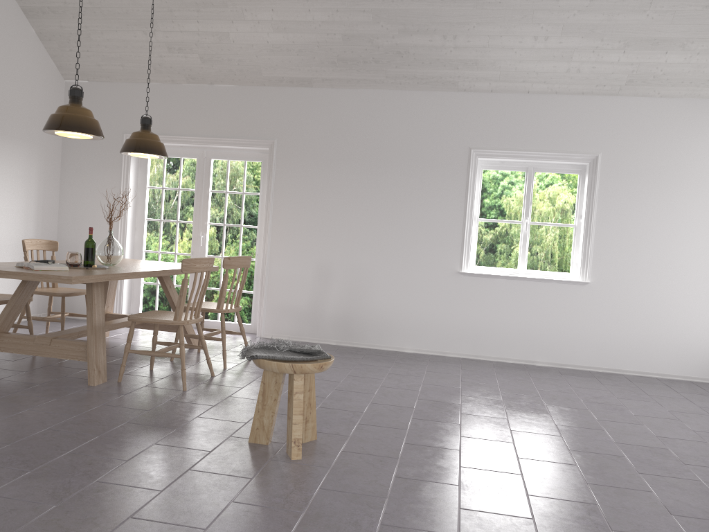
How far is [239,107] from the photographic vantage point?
6.49 metres

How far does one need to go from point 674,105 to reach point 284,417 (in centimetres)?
466

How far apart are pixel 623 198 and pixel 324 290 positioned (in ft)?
10.0

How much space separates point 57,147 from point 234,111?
6.76 ft

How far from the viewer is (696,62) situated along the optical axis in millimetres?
5404

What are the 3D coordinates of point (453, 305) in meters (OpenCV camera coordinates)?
(0.99, 0.39, 6.16)

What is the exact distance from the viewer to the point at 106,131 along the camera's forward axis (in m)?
6.76

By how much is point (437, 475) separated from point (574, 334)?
351 cm

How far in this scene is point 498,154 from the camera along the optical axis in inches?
239

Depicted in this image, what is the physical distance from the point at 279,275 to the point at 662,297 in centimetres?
378

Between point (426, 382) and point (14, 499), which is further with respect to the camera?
point (426, 382)

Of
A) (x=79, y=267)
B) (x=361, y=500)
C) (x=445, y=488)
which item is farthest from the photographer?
(x=79, y=267)

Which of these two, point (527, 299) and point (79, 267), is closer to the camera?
point (79, 267)

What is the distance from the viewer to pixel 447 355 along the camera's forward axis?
6181 millimetres

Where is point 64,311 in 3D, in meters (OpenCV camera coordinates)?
(-2.52, 0.39, 5.32)

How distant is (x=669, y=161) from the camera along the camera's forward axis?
5.77m

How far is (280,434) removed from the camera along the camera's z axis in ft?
11.1

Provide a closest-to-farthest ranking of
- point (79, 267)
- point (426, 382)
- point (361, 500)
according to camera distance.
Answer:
point (361, 500) → point (79, 267) → point (426, 382)

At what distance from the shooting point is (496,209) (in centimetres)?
627

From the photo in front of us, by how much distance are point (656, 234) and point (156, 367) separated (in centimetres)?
465

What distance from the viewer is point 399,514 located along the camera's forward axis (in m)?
2.49

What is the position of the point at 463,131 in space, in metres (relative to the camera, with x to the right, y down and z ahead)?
(1.08, -1.34, 6.10)

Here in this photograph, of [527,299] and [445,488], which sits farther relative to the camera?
[527,299]
